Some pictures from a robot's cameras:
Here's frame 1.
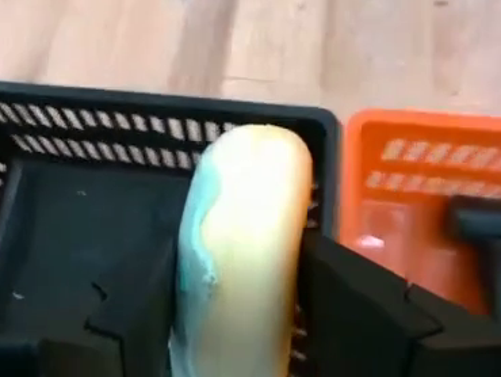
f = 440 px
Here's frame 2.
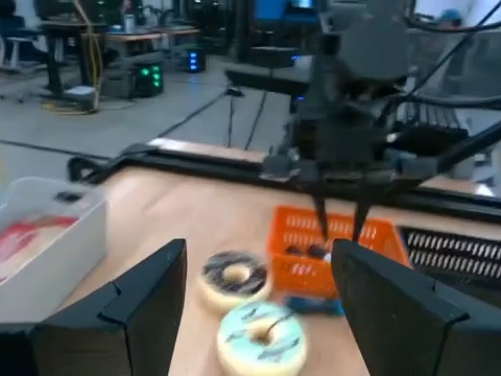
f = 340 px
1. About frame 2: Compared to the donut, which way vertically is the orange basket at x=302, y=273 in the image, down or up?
up
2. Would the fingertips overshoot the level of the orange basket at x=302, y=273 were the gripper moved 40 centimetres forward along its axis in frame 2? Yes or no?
yes
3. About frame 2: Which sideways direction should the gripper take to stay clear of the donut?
left
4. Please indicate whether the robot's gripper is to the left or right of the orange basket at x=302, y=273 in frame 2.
left
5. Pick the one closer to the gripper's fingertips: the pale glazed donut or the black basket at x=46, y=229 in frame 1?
the pale glazed donut
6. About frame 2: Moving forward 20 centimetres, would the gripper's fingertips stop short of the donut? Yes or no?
no
